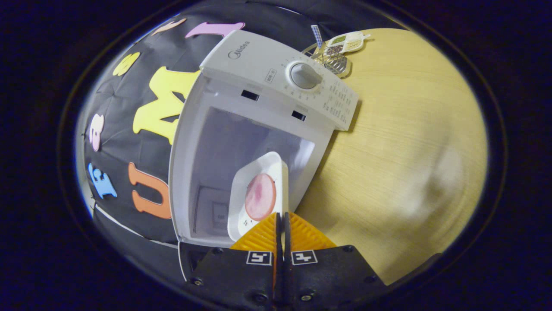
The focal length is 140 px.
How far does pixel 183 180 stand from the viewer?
0.157 meters

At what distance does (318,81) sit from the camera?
5.75 inches

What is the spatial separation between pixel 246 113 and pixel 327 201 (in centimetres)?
20.1

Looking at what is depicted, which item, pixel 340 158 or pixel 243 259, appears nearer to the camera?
pixel 243 259

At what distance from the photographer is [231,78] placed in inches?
4.91

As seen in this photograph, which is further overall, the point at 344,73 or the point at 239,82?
the point at 344,73

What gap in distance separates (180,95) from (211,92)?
0.479 m

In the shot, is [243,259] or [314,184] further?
[314,184]

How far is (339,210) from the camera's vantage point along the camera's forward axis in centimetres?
18.8

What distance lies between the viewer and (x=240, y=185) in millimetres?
225

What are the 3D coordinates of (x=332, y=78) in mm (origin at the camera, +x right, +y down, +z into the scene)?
(80, -133, 157)

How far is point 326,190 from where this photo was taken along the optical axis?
0.743 feet

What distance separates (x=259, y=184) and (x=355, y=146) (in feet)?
0.545

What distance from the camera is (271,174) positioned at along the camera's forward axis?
183 mm

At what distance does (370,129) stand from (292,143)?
0.477 ft

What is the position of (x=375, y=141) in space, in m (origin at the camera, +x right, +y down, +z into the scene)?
(0.148, -0.030, 0.167)

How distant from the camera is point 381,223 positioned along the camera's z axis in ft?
0.399

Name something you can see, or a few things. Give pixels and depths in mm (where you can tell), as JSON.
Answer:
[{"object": "plate", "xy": [255, 173], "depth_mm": 211}, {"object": "food", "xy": [260, 196], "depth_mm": 179}, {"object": "divided dish", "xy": [340, 48]}]
